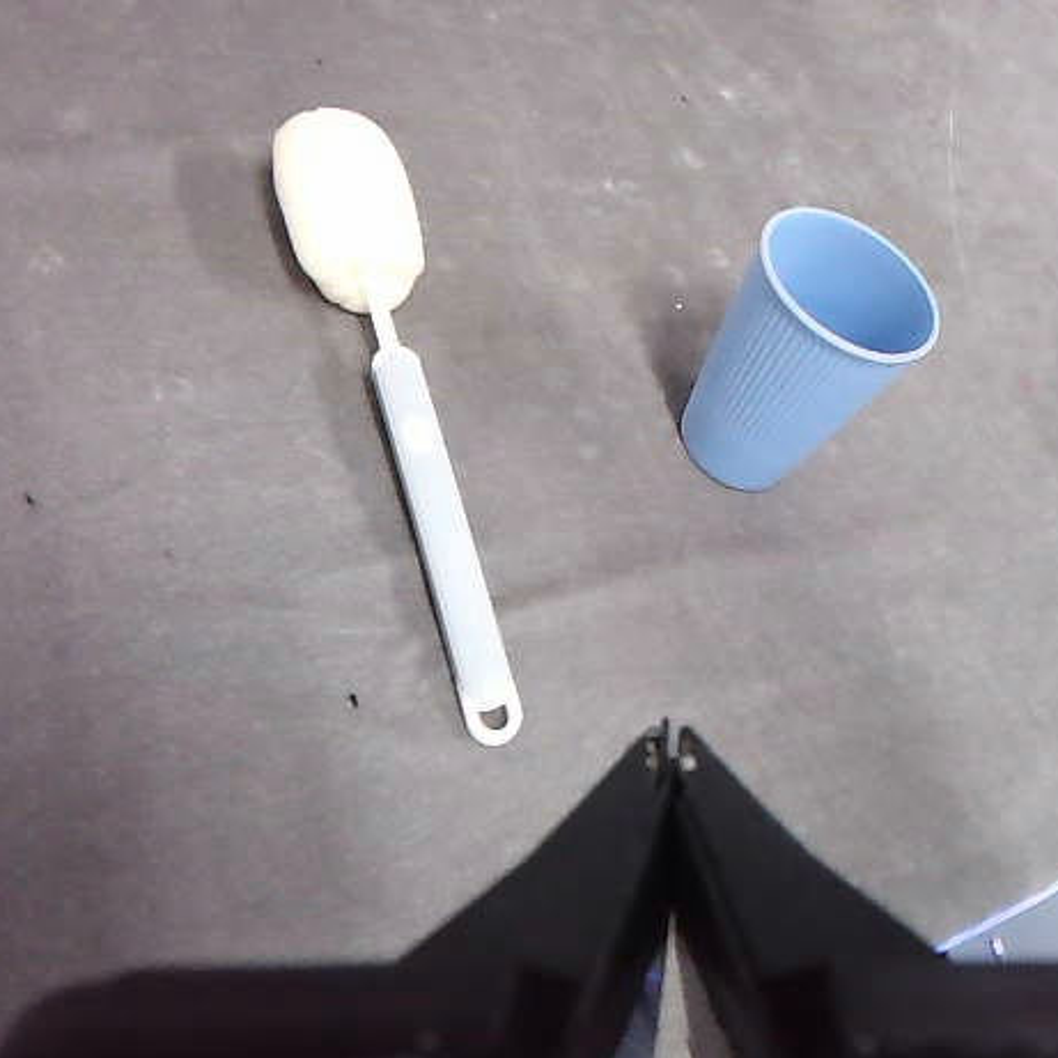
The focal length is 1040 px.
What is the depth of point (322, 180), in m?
0.410
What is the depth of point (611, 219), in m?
0.553
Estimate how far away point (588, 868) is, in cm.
9.4
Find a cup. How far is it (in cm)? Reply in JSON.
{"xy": [811, 349], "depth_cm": 39.6}
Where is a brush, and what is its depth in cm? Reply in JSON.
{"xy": [411, 439], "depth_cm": 39.5}
